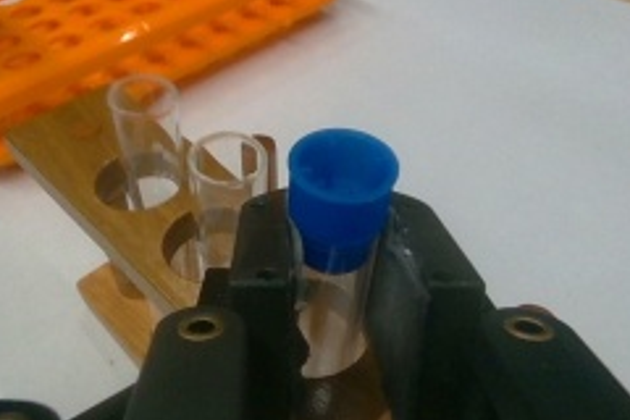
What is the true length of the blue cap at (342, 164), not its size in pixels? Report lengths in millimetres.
20 mm

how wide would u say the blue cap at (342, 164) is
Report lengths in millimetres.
13 mm

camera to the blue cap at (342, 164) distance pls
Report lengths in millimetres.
76 mm

